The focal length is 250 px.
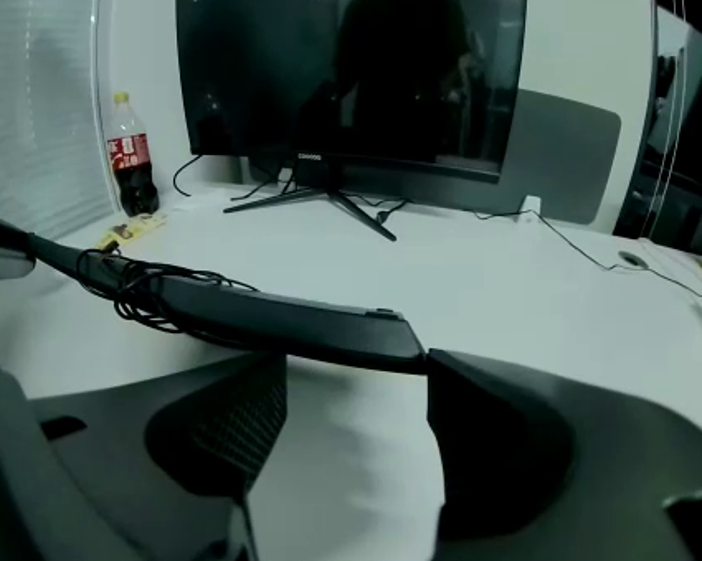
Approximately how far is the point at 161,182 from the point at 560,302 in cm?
88.2

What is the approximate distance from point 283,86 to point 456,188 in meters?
0.376

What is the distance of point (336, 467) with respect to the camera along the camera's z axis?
0.146 meters

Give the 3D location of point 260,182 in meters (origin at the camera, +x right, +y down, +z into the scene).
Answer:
(-0.229, -0.239, 0.570)

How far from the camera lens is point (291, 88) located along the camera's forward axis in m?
0.320

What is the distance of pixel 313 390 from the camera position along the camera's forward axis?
0.189 meters

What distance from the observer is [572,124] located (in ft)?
0.995

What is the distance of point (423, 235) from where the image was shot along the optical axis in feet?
1.272

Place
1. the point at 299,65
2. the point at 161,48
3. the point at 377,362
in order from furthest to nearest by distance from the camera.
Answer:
the point at 161,48, the point at 299,65, the point at 377,362

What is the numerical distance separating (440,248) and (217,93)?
19.24 inches

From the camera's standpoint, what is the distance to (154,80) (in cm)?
41.7

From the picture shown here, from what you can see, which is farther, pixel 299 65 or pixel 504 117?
pixel 299 65

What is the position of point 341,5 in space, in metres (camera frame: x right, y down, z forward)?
(-0.015, -0.374, 0.221)

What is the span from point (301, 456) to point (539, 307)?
0.906ft

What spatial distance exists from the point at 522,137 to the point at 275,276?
0.474 meters

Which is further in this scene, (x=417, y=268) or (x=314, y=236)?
(x=314, y=236)

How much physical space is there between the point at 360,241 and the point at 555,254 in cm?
32.2

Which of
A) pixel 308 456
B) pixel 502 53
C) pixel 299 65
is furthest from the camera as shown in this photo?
pixel 299 65

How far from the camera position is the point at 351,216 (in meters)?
0.439

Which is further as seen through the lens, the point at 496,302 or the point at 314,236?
the point at 314,236

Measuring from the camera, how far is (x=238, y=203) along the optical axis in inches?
19.21

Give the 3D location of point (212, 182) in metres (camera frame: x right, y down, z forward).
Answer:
(-0.412, -0.277, 0.644)

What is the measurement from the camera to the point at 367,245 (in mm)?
357
